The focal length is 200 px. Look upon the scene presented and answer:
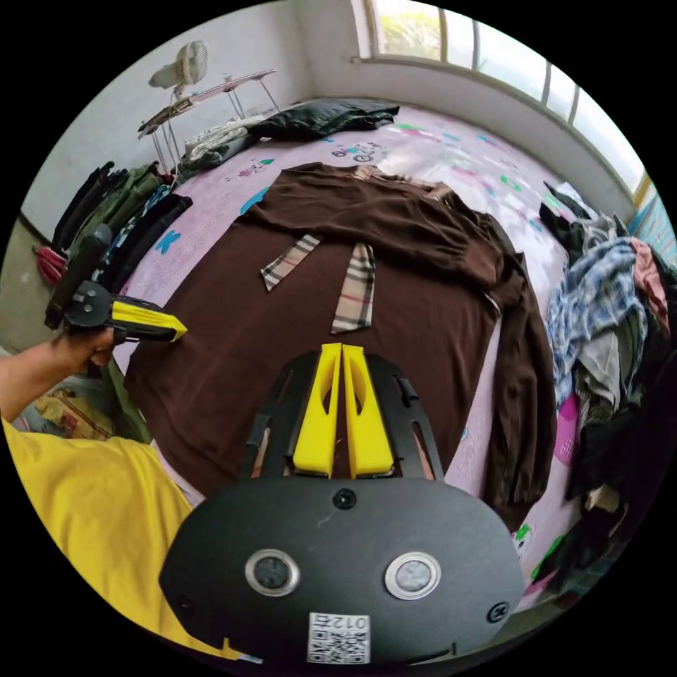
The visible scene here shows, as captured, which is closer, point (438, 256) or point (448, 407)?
point (448, 407)

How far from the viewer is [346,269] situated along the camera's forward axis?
0.969 feet

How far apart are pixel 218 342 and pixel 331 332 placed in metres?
0.18

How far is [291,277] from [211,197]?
1.625ft

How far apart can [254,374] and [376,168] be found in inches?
22.56

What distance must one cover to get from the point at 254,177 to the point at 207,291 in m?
0.44

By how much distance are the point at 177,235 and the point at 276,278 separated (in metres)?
0.42

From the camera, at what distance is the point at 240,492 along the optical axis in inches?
1.67

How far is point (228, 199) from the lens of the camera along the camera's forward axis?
1.362 feet

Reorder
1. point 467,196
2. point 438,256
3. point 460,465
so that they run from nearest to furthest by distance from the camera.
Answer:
point 460,465 → point 438,256 → point 467,196

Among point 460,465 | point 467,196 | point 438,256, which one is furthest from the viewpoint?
point 467,196

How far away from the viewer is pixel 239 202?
0.40 metres

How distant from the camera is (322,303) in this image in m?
0.28

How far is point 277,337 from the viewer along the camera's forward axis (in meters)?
0.27

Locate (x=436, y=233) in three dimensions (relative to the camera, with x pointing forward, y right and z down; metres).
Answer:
(0.298, 0.173, -0.199)

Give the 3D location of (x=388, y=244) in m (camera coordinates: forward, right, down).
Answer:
(0.292, 0.079, -0.162)

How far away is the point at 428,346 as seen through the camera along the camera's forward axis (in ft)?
0.84

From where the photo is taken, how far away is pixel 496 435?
0.691 ft

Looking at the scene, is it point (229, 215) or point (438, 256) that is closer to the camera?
point (438, 256)

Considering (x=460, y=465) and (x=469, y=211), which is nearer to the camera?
(x=460, y=465)

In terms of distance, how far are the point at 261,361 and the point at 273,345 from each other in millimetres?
28

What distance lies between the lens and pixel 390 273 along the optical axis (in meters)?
0.29

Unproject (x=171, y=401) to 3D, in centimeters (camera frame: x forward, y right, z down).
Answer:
(24.7, -27.8, 9.5)
